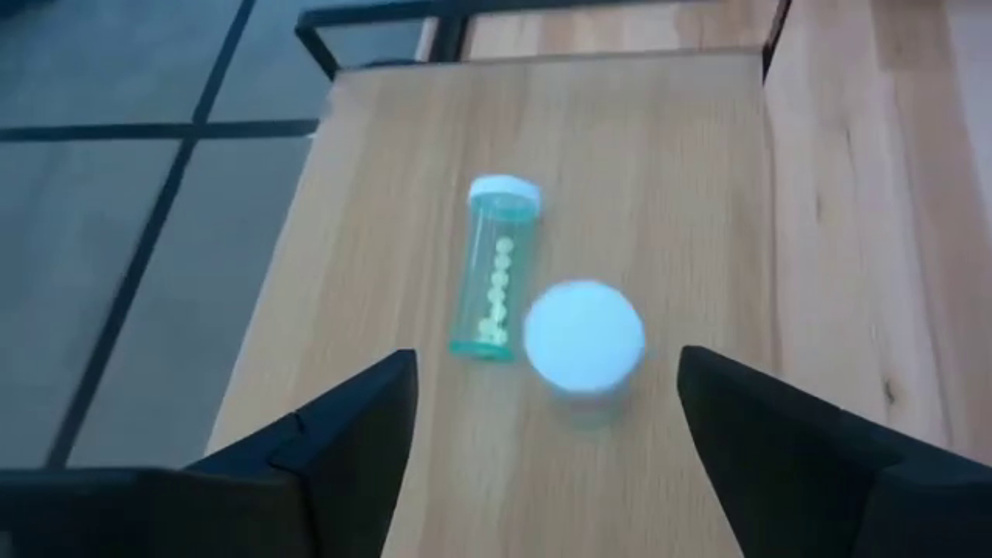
With y measured upward from the image's bottom edge, which of the white cap at (583, 327) or the pale teal-green medicine bottle at (504, 196) comes first when sorting by y ascending?
the white cap
If they were matching objects, which would take up fewer pixels in this wrist-camera shot, the white cap at (583, 327) or the pale teal-green medicine bottle at (504, 196)?
the pale teal-green medicine bottle
